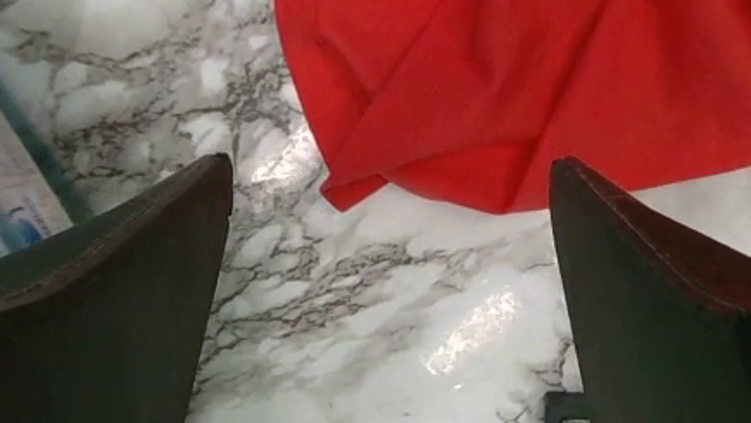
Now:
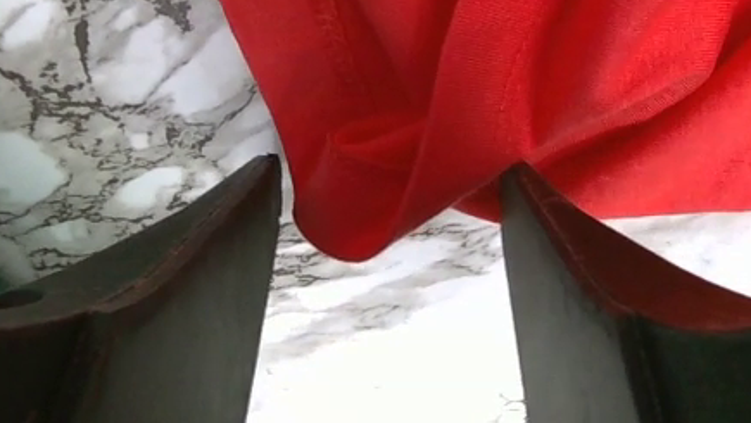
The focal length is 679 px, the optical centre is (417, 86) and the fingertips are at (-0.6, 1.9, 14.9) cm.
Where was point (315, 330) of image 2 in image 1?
[361, 356]
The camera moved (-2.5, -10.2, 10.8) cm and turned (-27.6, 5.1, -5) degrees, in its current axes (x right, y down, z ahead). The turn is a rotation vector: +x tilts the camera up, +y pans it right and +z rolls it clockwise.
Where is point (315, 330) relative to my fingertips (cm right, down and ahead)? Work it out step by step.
Match in image 1: (361, 356)
Lens distortion: small
Without the rotation = (361, 356) rotated by (27.6, -5.1, 5) degrees = (296, 9)
Disparity in y = 9 − 330 = -321 px
Pixels from centre = 9 − 86 = -77 px
Depth = (focal length × move down − pixels from centre × move ahead) ÷ disparity = (679 × (-10.2) − (-77) × 10.8) ÷ (-321) = (-6925.8 − (-831.6)) ÷ (-321) = -6094.2 ÷ (-321) = 19.0 cm
Right of the camera = (x − centre x) × depth ÷ focal length = (315 − 417) × 19.0 ÷ 679 = -2.9 cm
Down from the camera = (y − centre y) × depth ÷ focal length = (330 − 86) × 19.0 ÷ 679 = 6.8 cm
Offset = (right, down, depth) − fingertips = (-2.9, 6.8, 19.0) − (-0.6, 1.9, 14.9) = (-2.3, 4.9, 4.1) cm
Would the fingertips close on that exact spot? no
